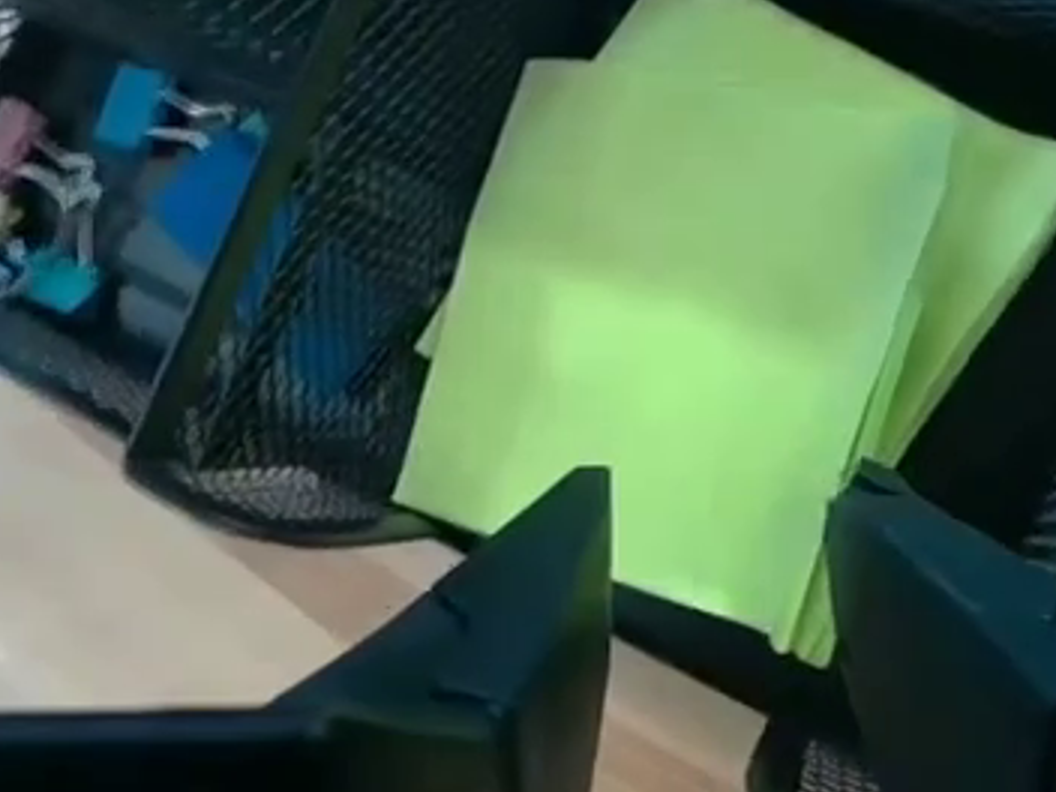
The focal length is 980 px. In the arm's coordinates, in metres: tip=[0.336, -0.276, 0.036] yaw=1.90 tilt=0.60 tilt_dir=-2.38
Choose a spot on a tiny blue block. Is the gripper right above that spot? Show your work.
Tiny blue block: pixel (130, 106)
Where the gripper would land: (785, 511)
Offset right in the picture ≈ -0.118 m
Offset up in the picture ≈ 0.075 m
Picture right, in the arm's axes = (cos(yaw), sin(yaw)) = (cos(1.90), sin(1.90)) = (-0.323, 0.946)
Picture up, in the arm's axes = (-sin(yaw), cos(yaw)) = (-0.946, -0.323)
Move = offset right · picture right + offset up · picture up = -0.118 · (-0.323, 0.946) + 0.075 · (-0.946, -0.323) = (-0.033, -0.136) m
Target = tip + move = (0.336, -0.276) + (-0.033, -0.136) = (0.303, -0.412) m
Length of the move = √((-0.033)² + (-0.136)²) = 0.140 m
Lined up (within 0.02 m)? 0.140 ≥ 0.02, so no
